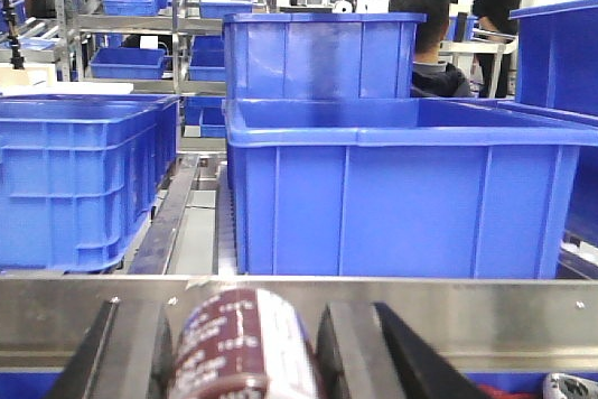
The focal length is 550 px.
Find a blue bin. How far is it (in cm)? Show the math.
Pixel: (411, 187)
Edges: (231, 184), (570, 191)
Span in the image = √((570 − 231)² + (191 − 184)²) = 339 px
Actual span ≈ 33.9 cm
Depth = focal length × actual span ÷ span in the image = 550 × 33.9 ÷ 339 = 55.0 cm
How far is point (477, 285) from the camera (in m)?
0.547
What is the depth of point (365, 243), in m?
0.560
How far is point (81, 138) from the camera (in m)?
0.542
